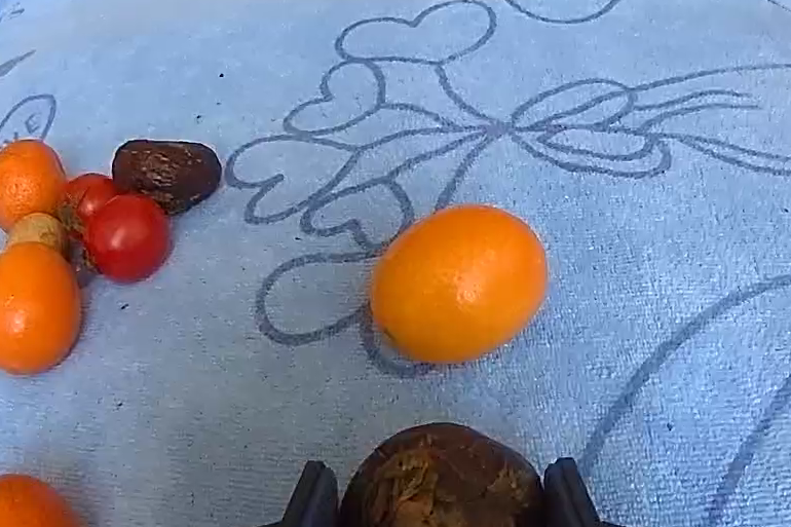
- nearer of the wrinkly dark date near (180, 177) and the dark brown wrinkled round fruit near (443, 511): dark brown wrinkled round fruit
- object width the smooth orange near (459, 279) (inches): 1.7
- the smooth orange near (459, 279) depth (from camera) (inches): 5.7
